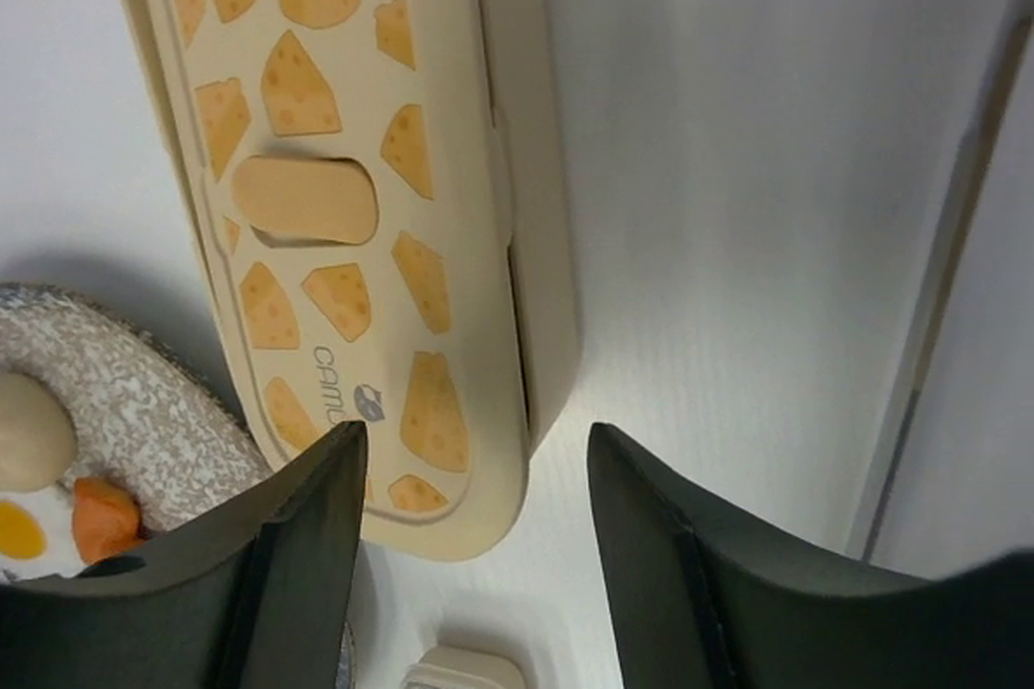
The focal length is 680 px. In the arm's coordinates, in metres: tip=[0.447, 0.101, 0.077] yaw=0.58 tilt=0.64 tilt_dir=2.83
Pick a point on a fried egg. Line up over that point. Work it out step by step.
Fried egg: pixel (21, 526)
Going straight down, the gripper lands at: (488, 425)
Error right in the image ~ -0.305 m
Error up in the image ~ -0.153 m
Image right, in the arm's axes = (cos(yaw), sin(yaw)) = (cos(0.58), sin(0.58)) = (0.836, 0.548)
Image up, in the arm's axes = (-sin(yaw), cos(yaw)) = (-0.548, 0.836)
Move = error right * image right + error up * image up = -0.305 * (0.836, 0.548) + (-0.153) * (-0.548, 0.836) = (-0.171, -0.295) m
Goal = tip + move = (0.447, 0.101) + (-0.171, -0.295) = (0.276, -0.194) m
Distance to move = sqrt((-0.171)**2 + (-0.295)**2) = 0.341 m
Lined up before moving (within 0.02 m)? 0.341 >= 0.02, so no
